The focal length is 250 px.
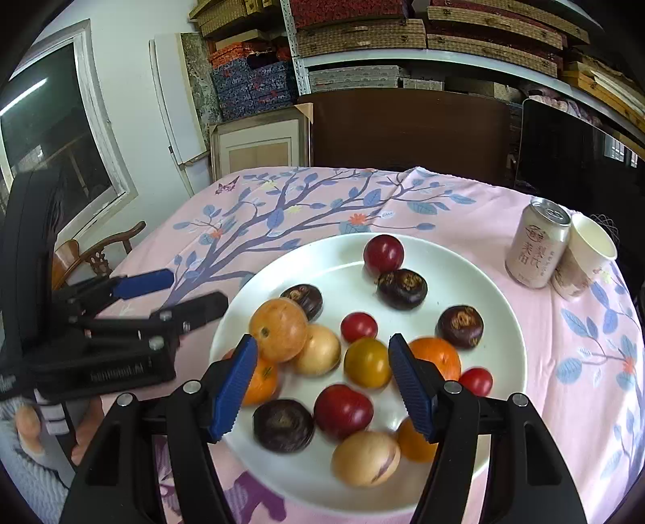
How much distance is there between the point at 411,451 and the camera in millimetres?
115

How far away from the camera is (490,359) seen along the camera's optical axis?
0.536ft

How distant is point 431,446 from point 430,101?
1.016 metres

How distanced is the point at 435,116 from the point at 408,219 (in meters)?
0.730

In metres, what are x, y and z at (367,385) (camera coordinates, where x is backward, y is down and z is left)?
(-0.159, 0.077, -0.030)

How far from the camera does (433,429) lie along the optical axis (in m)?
0.061

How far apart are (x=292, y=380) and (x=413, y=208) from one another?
287 mm

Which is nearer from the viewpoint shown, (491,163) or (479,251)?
(479,251)

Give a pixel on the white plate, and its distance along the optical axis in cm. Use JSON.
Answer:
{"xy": [496, 290], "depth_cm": 18.4}

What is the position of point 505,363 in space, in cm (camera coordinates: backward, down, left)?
(-14.8, 7.0, -14.3)

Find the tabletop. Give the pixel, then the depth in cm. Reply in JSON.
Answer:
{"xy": [463, 217], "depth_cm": 31.3}

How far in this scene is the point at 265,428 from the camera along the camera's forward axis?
5.54 inches

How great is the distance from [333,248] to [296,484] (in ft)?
0.726

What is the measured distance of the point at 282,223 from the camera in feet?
1.196

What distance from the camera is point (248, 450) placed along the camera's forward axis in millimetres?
130

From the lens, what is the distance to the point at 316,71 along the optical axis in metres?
0.830

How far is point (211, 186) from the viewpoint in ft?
1.831

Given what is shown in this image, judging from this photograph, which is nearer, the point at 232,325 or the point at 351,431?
the point at 351,431
